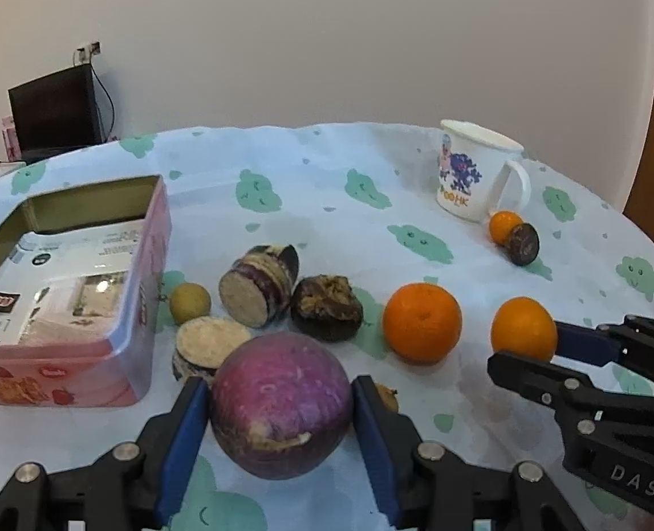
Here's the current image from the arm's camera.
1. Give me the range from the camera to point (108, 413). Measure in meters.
0.139 m.
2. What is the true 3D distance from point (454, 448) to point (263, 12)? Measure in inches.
They're about 57.5 in apart.
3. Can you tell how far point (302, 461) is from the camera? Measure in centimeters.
I'd say 9.2 cm.
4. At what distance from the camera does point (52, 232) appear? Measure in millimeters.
Depth: 263 mm.
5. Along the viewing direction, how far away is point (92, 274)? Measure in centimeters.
22.3 cm.
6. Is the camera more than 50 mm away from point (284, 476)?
yes
